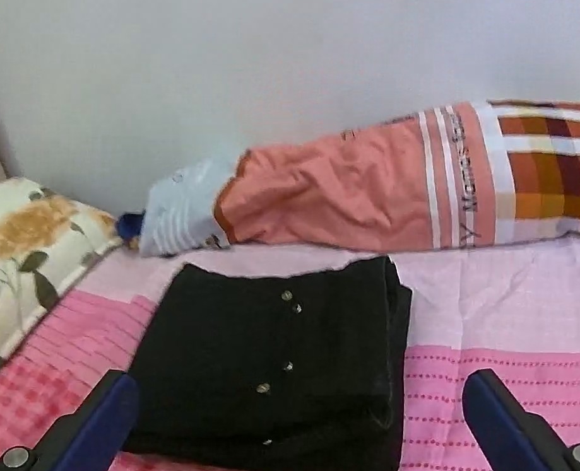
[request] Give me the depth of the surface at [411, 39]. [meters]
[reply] ~0.463 m
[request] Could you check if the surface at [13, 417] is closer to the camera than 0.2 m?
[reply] nope
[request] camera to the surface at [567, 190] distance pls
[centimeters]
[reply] ~34.4 cm
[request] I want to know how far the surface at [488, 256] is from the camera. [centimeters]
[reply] ~39.9 cm
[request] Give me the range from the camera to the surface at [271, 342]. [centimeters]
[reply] ~32.0 cm
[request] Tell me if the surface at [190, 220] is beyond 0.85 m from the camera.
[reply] nope
